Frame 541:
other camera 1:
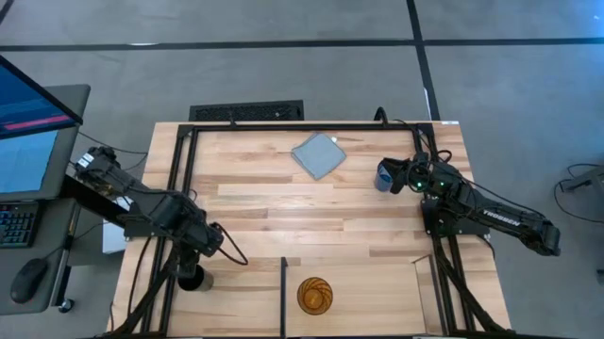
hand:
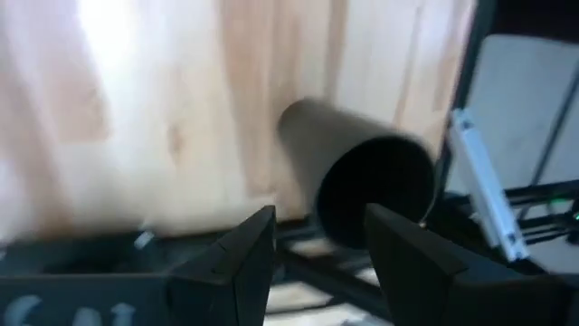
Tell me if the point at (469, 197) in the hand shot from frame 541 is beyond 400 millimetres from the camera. no
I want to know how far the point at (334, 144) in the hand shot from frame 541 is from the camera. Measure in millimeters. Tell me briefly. Estimated at 164 millimetres.
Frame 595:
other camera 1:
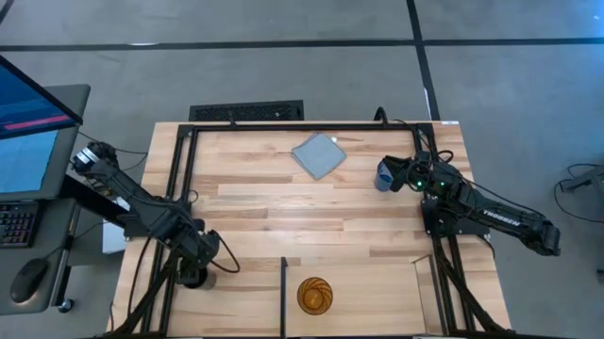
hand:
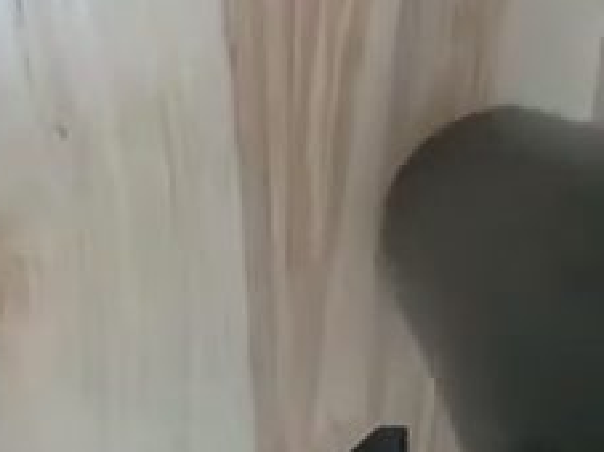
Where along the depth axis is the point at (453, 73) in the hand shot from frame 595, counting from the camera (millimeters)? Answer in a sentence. It's about 189 millimetres away.
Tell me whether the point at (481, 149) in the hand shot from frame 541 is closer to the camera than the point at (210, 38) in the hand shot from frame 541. no
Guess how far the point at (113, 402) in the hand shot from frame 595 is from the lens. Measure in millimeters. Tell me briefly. 196 millimetres or so.
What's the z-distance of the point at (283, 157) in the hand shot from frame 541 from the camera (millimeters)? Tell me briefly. About 277 millimetres from the camera.
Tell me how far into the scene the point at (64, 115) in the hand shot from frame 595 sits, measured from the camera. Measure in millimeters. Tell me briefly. Depth: 180 millimetres.
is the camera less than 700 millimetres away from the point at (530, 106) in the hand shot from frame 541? yes
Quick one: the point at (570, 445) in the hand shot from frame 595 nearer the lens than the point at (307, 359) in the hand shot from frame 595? yes
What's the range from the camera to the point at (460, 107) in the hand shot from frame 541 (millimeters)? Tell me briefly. Looks like 309 millimetres.
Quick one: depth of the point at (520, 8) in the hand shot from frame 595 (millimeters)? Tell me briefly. About 188 millimetres.
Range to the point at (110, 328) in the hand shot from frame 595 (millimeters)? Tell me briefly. Approximately 192 millimetres.
